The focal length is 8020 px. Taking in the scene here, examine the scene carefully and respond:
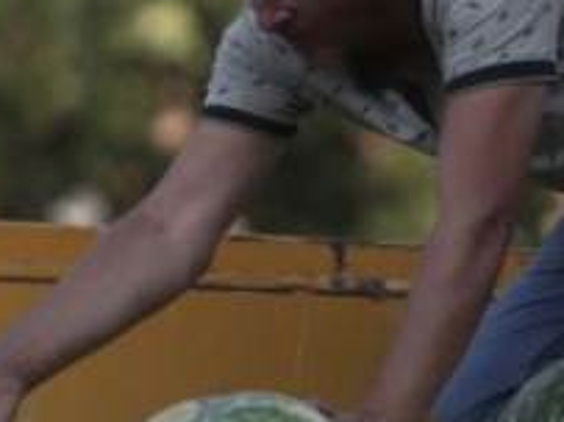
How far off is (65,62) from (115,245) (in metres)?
13.1

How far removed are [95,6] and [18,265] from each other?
509 inches

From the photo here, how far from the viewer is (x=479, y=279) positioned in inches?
412

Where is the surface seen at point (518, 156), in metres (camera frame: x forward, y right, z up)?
(10.67, 0.31, 0.07)

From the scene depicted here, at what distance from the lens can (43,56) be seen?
2453 centimetres

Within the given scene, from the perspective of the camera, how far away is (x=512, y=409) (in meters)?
11.2

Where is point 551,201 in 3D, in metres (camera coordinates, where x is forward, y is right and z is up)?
(24.14, 0.81, 0.03)

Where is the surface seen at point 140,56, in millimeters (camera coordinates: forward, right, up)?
(24640, -435, 474)

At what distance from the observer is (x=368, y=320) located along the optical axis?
476 inches

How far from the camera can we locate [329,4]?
35.5 feet

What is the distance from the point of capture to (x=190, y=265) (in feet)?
37.5

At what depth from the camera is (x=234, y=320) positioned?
11.9 metres

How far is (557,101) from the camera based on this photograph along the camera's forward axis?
1154 cm

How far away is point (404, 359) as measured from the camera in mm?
10239

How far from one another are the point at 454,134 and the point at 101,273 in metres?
0.74
